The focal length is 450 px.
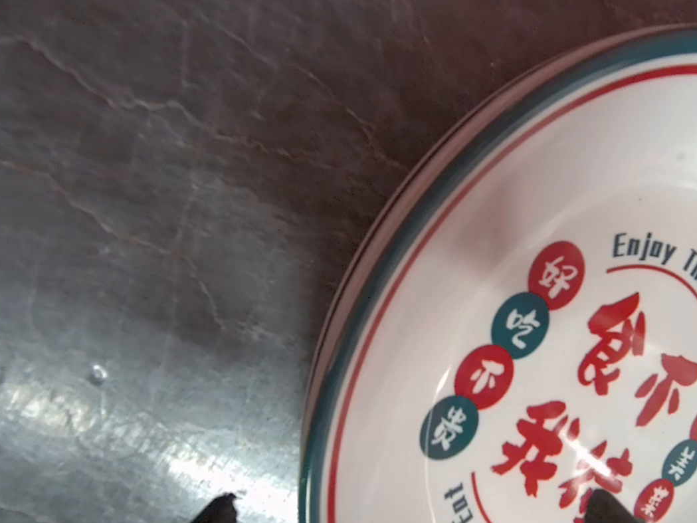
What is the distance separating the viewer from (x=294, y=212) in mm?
118

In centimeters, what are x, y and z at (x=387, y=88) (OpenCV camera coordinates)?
(1.1, -4.2, 11.5)

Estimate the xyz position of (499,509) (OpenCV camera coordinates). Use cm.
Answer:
(4.8, 7.2, 13.4)

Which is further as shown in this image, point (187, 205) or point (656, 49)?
point (187, 205)

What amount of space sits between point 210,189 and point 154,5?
1.47 inches

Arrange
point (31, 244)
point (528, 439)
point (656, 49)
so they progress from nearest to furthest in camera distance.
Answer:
point (656, 49) < point (31, 244) < point (528, 439)

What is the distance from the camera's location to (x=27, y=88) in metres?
0.102

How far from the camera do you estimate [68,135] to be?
0.106m

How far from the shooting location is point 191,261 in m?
0.117

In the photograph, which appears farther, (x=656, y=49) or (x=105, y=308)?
(x=105, y=308)

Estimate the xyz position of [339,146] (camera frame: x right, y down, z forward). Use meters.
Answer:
(-0.002, -0.028, 0.116)

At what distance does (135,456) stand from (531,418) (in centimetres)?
11.0

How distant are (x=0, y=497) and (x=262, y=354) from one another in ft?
0.224

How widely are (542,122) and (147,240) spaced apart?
9.3 centimetres

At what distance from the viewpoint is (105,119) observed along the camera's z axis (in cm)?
10.6

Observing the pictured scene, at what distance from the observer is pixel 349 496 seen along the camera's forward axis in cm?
10.5

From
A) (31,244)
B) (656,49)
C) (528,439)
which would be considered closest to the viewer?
(656,49)

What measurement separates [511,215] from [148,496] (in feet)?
0.390

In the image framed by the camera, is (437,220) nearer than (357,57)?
Yes

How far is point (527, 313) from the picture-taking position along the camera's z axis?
11.8cm

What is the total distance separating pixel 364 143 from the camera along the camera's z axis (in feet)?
0.384

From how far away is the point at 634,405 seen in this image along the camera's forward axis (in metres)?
0.136

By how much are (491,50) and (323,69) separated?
0.046m
